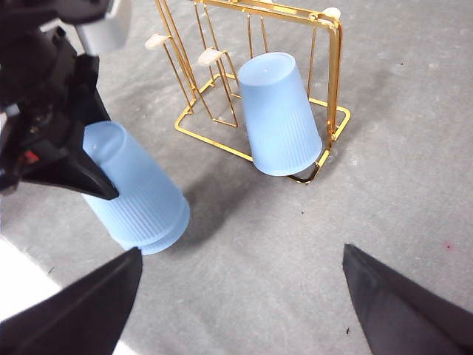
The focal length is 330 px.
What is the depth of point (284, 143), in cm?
33.3
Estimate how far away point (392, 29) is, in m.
0.522
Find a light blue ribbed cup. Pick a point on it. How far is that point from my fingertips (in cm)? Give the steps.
Where the fingertips would meet: at (245, 256), depth ≈ 12.3 cm
Light blue ribbed cup: at (146, 218), depth ≈ 30.4 cm
Ahead = object depth - fingertip depth = 30.4 - 12.3 = 18.1 cm
Right of the fingertips ≈ -8.8 cm
Down from the fingertips ≈ 0.9 cm
Distance = √(ahead² + right² + down²) = √(18.1² + (-8.8)² + 0.9²) = 20.1 cm
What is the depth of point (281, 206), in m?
0.395
